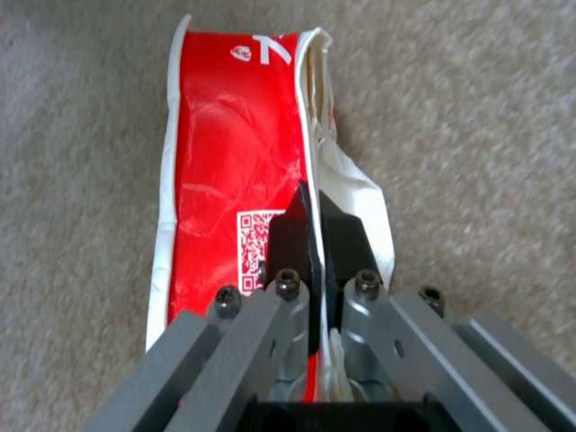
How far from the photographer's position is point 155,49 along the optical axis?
0.612 ft

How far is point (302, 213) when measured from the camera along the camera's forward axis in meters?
0.117

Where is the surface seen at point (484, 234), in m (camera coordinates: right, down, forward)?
(0.088, 0.006, 0.130)

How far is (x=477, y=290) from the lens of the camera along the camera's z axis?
0.416 feet

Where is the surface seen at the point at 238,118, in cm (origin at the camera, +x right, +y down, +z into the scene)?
(-2.4, -3.4, 13.6)

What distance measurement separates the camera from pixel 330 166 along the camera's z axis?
139 millimetres

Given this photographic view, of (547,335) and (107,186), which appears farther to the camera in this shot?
(107,186)

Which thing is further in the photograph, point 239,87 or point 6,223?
point 6,223

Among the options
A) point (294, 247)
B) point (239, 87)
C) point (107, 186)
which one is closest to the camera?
point (294, 247)

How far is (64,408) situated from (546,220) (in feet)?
0.816

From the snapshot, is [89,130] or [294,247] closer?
[294,247]

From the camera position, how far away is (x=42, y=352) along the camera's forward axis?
0.541ft

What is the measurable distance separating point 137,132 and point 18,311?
0.348 ft

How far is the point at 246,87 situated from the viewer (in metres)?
0.136

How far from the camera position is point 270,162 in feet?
0.436

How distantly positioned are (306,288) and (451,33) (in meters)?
0.129

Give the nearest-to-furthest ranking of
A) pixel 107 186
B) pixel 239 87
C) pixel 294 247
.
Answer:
1. pixel 294 247
2. pixel 239 87
3. pixel 107 186

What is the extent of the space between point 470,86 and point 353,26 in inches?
2.53

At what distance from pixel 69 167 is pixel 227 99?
0.398 ft

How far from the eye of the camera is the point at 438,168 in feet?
0.453

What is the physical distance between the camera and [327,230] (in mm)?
112

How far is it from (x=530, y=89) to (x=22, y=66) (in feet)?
1.027

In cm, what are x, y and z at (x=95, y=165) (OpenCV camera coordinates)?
(-12.1, -2.4, 18.0)
